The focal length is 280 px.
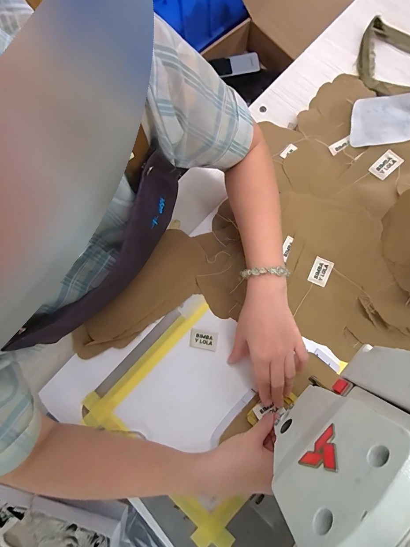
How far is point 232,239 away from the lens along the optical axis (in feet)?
1.416

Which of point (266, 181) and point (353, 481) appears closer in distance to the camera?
point (353, 481)

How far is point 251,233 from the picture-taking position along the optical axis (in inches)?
14.39

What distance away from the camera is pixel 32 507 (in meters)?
0.380

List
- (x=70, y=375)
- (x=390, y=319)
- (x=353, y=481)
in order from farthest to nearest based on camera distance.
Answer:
(x=70, y=375), (x=390, y=319), (x=353, y=481)

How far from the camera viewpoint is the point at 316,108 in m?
0.471

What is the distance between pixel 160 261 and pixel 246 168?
0.192 meters

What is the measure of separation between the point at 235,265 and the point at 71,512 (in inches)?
16.01

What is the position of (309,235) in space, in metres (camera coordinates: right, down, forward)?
(0.158, -0.057, 0.426)

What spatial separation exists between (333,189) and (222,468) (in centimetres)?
40.9

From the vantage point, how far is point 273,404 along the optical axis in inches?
15.28

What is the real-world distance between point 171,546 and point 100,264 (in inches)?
15.34

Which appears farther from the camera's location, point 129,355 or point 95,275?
point 129,355

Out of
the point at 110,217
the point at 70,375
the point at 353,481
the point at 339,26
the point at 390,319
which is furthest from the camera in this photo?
the point at 339,26

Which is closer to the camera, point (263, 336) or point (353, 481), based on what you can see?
point (353, 481)

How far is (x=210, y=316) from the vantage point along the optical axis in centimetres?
42.4

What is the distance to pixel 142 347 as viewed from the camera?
42.7cm

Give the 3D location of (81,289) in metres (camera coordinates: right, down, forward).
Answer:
(-0.143, 0.018, 0.327)

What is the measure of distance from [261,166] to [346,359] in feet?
0.962

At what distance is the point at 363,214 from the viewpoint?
1.328ft

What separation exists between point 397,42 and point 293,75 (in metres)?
0.187

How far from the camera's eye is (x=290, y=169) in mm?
452

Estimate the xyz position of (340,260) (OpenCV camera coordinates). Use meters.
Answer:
(0.197, -0.020, 0.411)
